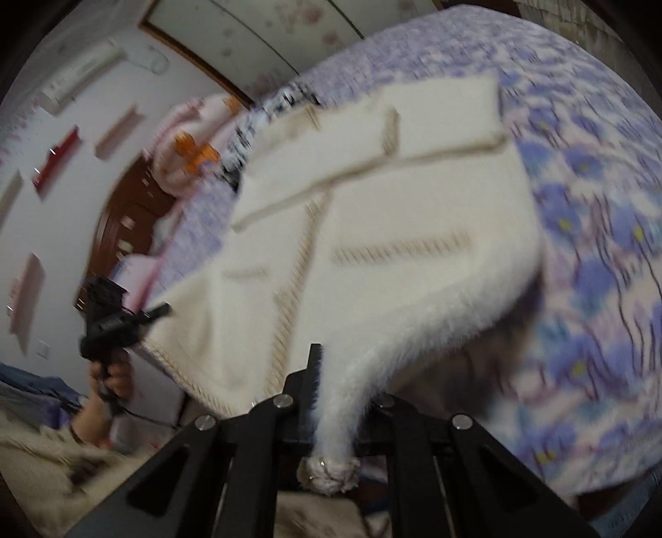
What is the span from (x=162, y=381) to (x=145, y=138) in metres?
1.906

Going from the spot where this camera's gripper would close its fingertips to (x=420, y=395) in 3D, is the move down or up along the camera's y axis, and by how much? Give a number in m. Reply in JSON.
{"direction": "down", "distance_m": 0.047}

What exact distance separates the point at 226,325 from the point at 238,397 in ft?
0.391

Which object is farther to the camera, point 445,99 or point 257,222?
point 257,222

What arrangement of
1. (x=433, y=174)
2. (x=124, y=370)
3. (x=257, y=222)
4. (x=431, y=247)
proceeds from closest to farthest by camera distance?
(x=431, y=247)
(x=433, y=174)
(x=124, y=370)
(x=257, y=222)

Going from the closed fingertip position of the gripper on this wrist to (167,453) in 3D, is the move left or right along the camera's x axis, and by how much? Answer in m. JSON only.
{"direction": "left", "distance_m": 0.049}

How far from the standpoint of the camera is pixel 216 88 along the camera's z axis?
177.4 cm

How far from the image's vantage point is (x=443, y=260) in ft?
0.639

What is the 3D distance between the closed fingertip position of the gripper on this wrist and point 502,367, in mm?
120

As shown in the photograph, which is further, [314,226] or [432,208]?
[314,226]

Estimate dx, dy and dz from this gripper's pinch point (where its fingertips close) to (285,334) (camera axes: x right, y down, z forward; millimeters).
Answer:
(-51, 17, 139)

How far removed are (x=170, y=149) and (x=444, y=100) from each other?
1360 mm

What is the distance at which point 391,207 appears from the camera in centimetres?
26.0

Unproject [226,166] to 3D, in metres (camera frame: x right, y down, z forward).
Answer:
(-0.283, -0.317, 0.585)

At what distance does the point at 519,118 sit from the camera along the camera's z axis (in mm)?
198

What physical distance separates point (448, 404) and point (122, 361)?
1.381 ft

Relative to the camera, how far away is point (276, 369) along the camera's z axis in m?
0.260

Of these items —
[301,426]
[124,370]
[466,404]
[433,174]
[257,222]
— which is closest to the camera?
[301,426]

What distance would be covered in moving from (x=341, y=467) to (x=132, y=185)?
73.30 inches

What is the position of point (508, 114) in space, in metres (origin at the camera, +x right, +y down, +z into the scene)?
(0.229, -0.221, 0.212)

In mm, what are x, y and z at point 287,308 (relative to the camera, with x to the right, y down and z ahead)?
(-49, 27, 278)

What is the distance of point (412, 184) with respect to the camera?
25.8 centimetres

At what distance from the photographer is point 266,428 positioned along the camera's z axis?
67 millimetres

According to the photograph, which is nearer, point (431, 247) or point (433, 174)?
point (431, 247)

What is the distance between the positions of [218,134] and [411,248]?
148.0 cm

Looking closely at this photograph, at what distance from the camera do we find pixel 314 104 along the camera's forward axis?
0.468 meters

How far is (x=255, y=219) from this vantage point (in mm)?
454
